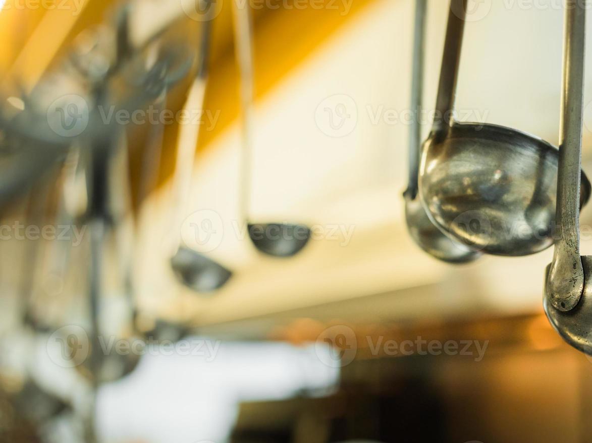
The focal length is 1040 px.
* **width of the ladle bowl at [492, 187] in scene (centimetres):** 8.9
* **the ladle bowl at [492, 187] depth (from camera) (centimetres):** 63.4
